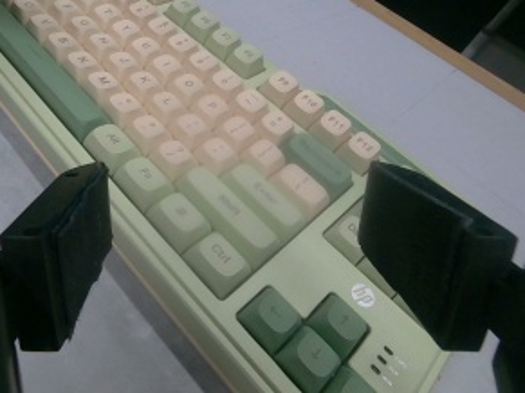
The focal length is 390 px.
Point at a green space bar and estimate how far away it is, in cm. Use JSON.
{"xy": [76, 110], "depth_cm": 18.2}
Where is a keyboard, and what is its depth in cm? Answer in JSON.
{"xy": [132, 85], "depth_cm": 20.2}
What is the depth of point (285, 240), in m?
0.167
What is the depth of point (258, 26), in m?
0.338
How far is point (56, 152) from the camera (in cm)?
17.6
